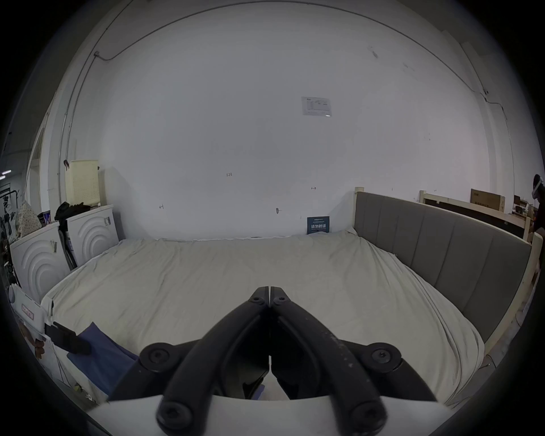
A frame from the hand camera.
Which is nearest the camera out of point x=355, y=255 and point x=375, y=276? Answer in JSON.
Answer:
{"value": "point x=375, y=276"}
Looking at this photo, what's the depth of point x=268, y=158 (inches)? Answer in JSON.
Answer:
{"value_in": 43.1}
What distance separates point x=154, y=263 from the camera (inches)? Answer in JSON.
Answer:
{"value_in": 28.2}
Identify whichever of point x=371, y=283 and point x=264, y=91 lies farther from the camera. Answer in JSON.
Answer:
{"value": "point x=264, y=91"}
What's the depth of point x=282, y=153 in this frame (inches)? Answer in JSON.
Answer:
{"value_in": 42.8}
